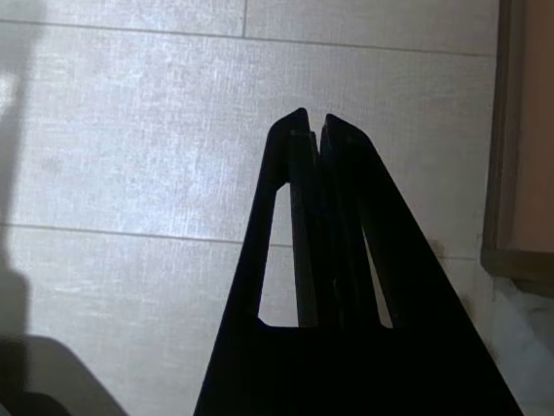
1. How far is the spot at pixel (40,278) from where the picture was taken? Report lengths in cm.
59.3 cm
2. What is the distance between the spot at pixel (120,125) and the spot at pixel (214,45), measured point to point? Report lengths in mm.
118 mm
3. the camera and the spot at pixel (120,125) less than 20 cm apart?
no
